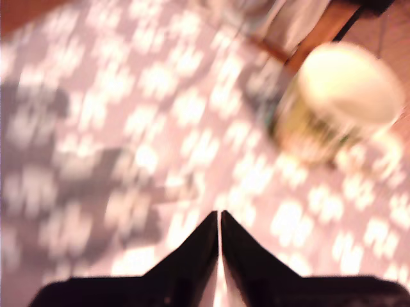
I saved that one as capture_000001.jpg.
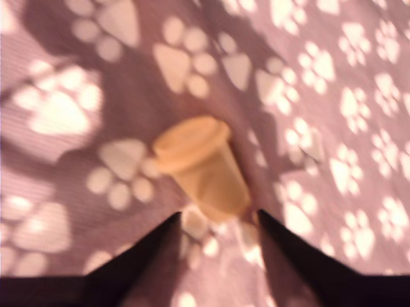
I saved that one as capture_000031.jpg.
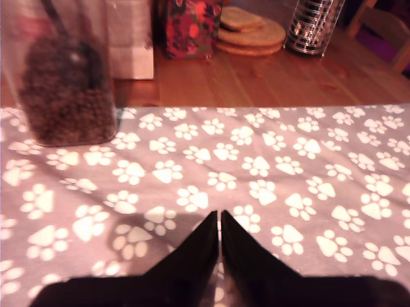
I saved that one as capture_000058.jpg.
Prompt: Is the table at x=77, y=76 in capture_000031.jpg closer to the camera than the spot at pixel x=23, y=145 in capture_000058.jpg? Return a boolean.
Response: True

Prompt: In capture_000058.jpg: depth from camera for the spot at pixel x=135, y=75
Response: Approximately 46.3 cm

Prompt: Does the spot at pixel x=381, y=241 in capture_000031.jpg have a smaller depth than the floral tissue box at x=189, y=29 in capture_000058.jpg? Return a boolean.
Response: True

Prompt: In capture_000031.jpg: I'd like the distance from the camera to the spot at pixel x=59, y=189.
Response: Approximately 11.9 cm

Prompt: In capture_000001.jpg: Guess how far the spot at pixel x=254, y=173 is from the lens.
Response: Approximately 25.3 cm

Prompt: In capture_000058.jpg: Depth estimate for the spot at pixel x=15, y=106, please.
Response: Approximately 37.9 cm

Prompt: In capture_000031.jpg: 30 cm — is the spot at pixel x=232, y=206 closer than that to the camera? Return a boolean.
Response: True

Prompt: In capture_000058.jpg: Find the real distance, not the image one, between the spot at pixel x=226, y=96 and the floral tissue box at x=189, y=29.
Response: Approximately 15.3 cm

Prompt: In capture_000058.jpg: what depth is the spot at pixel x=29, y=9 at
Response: Approximately 23.0 cm

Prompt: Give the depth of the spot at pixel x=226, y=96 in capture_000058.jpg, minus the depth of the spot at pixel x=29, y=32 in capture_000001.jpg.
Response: 19.1 cm

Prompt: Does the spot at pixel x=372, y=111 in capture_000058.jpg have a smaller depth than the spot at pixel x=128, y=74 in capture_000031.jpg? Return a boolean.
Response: False

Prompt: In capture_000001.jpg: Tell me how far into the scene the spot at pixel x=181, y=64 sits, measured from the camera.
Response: Approximately 29.2 cm

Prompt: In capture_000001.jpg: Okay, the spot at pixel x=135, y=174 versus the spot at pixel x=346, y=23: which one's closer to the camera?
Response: The spot at pixel x=135, y=174

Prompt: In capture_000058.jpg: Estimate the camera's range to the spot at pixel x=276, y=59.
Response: Approximately 58.8 cm

